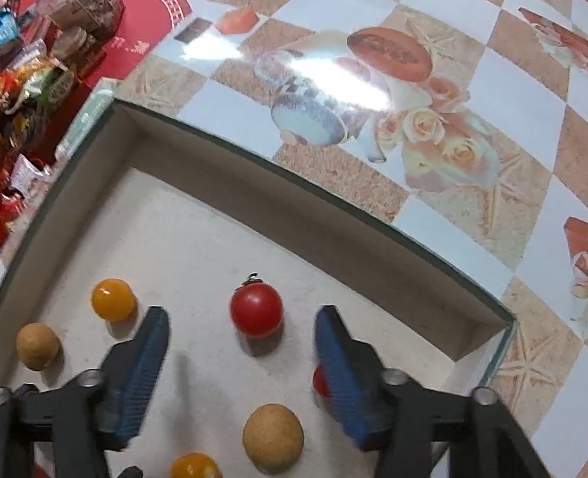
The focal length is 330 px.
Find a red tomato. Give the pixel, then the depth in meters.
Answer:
[256, 309], 0.121 meters

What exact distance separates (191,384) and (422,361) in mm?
103

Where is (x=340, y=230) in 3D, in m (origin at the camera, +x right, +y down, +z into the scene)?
(0.019, -0.003, 0.133)

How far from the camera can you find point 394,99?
0.519 feet

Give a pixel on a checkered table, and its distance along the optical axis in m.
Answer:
[490,91], 0.153 m

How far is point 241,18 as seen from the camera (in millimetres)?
186

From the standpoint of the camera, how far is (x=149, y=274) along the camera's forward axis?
0.15 m

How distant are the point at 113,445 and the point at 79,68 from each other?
23.77 inches

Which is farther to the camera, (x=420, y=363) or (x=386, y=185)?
(x=386, y=185)

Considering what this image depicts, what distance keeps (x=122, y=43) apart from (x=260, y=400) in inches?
24.51

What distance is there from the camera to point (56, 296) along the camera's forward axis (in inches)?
6.01

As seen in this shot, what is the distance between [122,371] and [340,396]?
62mm

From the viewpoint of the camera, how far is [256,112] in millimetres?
166

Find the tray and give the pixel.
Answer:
(303, 176)

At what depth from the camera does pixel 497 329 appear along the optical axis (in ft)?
0.34

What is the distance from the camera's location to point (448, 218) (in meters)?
0.14

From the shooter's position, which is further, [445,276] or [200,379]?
[200,379]

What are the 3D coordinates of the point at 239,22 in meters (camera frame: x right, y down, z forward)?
(-0.031, -0.145, 0.185)

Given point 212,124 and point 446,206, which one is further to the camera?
point 212,124

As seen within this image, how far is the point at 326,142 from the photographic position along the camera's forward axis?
0.16m
